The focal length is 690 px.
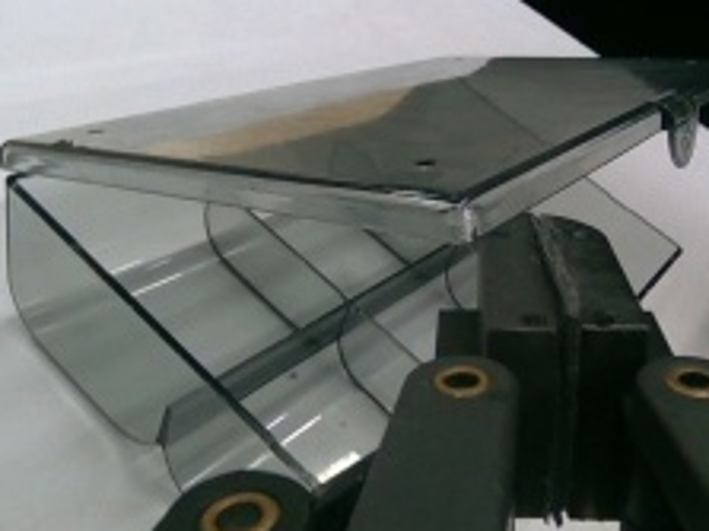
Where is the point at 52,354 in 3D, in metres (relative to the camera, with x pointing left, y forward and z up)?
(0.075, 0.188, -0.023)

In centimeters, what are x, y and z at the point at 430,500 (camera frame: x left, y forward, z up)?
(-0.6, 5.8, -2.0)

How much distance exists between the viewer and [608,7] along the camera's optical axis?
92.5 centimetres

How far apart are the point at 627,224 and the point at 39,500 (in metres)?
0.208

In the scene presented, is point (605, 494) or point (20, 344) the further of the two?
point (20, 344)

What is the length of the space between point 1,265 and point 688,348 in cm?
25.4

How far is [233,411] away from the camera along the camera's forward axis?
0.467 ft

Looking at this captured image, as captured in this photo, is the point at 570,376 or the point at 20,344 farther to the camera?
the point at 20,344

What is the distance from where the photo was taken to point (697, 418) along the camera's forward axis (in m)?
0.064

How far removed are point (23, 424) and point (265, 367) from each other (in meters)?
0.056

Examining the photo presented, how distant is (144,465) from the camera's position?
17.6 cm

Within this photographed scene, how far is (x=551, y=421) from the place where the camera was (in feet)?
0.258

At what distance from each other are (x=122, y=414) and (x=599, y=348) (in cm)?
13.1

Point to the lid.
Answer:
(399, 141)

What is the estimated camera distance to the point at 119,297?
0.506ft

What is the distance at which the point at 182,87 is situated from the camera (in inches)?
11.91

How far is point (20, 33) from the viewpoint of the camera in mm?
292

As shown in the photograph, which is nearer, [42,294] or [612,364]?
[612,364]
